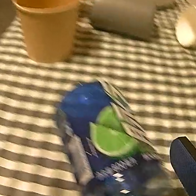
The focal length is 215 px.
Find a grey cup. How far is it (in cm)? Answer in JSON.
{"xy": [122, 14], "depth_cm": 32.1}
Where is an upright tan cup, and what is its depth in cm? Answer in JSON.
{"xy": [47, 23], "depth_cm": 24.4}
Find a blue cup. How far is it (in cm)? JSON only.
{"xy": [106, 145], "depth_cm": 13.7}
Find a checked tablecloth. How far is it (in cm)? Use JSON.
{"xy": [177, 89], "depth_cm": 27.2}
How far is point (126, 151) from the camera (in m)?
0.131
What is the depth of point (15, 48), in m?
0.317
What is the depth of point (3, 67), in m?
0.287
